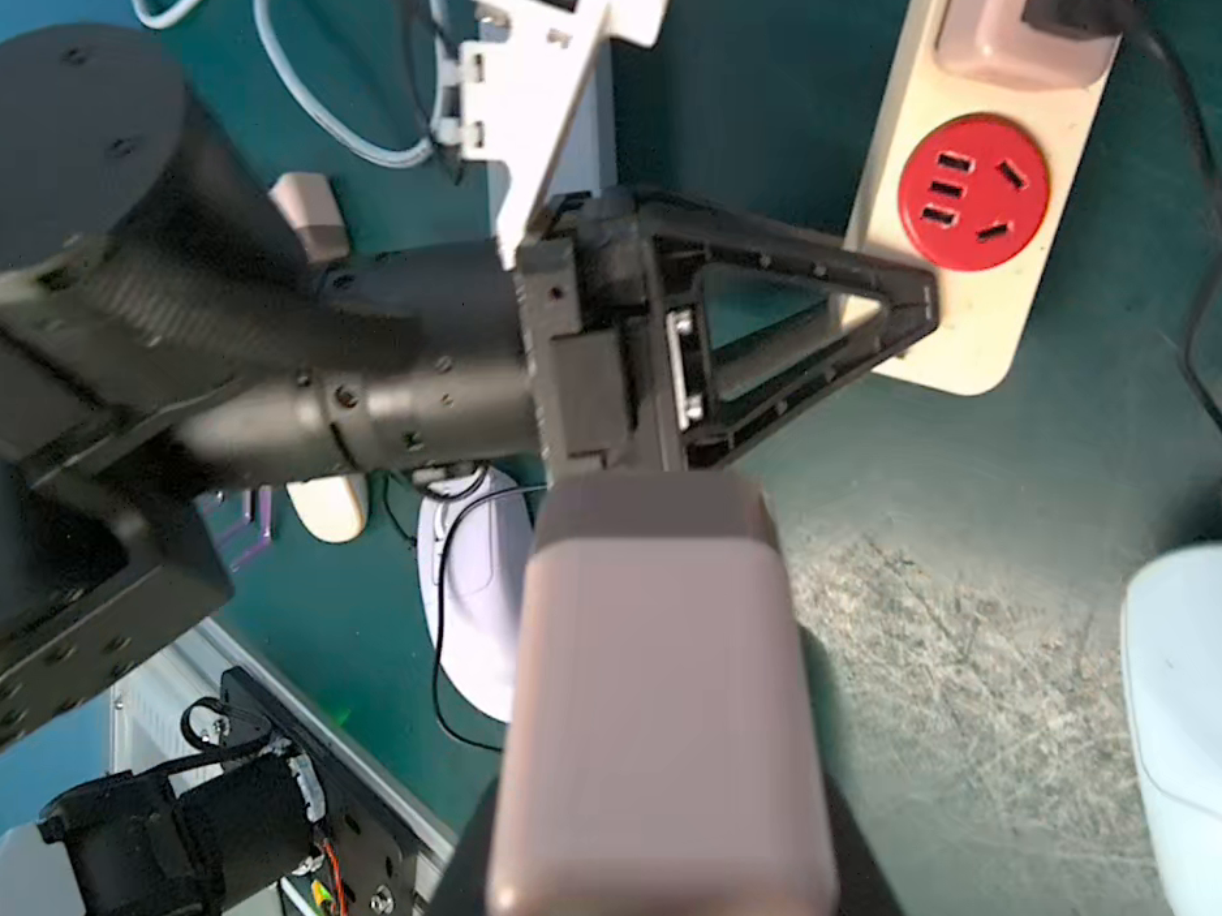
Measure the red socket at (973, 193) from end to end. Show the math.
Actual size ≈ 3.5 cm
Edge pixels: (940, 126), (1007, 260)
Apparent size = sqrt((1007 - 940)^2 + (260 - 126)^2) = 150 px
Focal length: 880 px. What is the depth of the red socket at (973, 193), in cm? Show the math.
Depth = focal length * actual size / apparent size = 880 * 3.5 / 150 = 20.5 cm
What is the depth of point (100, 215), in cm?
15.6
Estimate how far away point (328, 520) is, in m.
0.47
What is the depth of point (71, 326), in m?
0.17
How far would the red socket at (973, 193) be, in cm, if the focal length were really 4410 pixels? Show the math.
Depth = focal length * actual size / apparent size = 4410 * 3.5 / 150 = 102.9 cm
